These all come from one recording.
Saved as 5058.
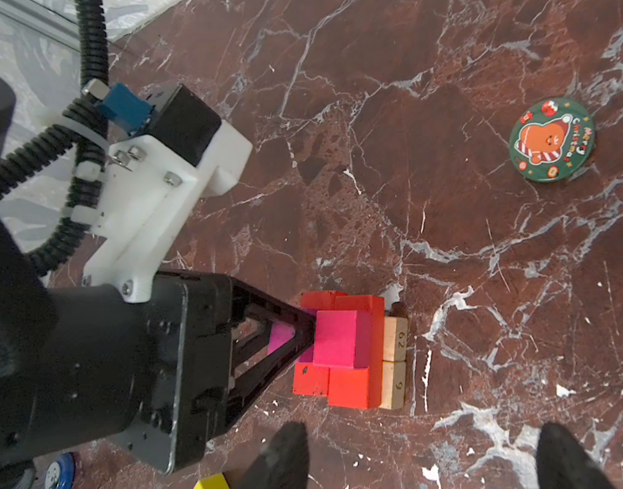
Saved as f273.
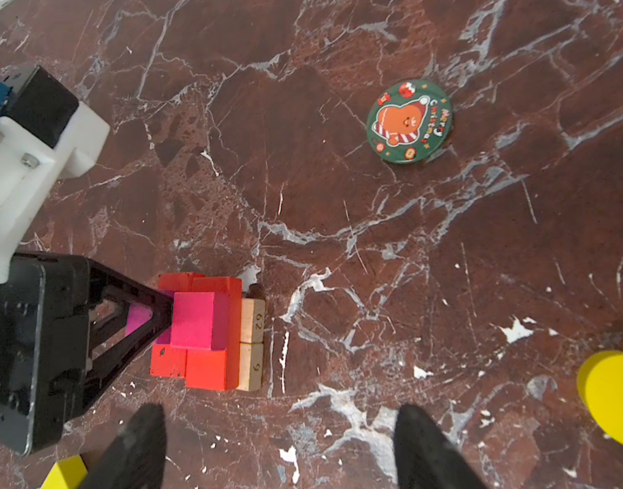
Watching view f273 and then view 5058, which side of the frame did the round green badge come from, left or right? left
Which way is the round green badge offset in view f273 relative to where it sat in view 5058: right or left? left
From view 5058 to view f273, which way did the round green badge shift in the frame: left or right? left
